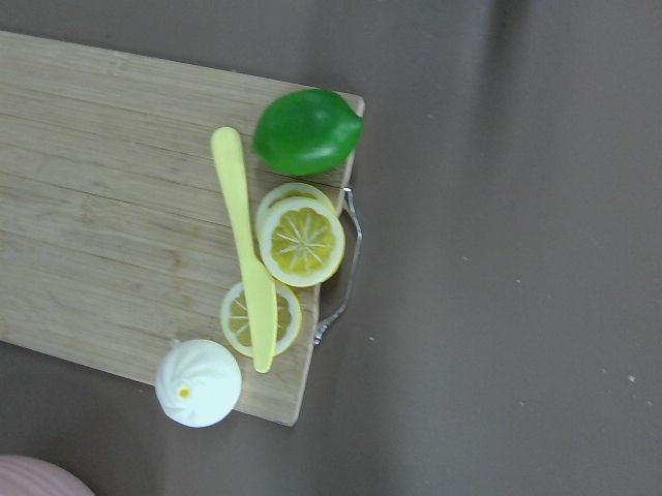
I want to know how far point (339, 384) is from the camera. 0.354m
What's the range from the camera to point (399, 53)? 0.341m
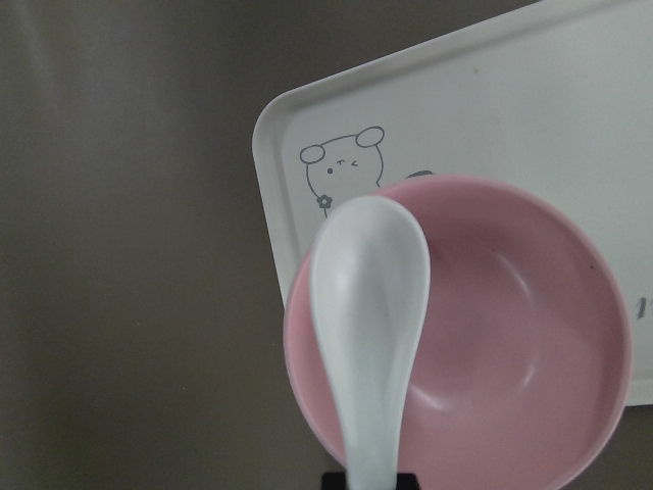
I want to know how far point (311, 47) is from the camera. 0.318m
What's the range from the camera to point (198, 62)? 0.351m
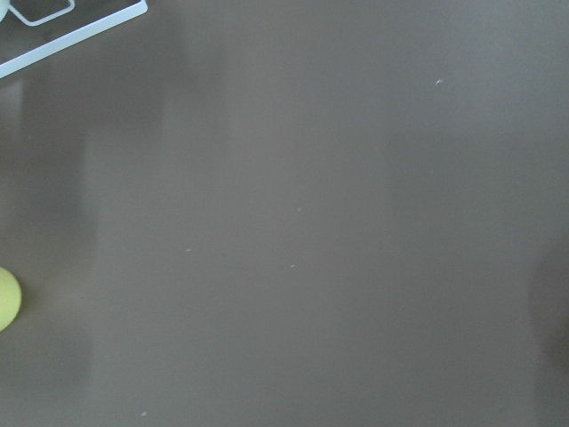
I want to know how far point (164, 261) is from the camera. 0.350m
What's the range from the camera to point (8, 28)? 0.361m
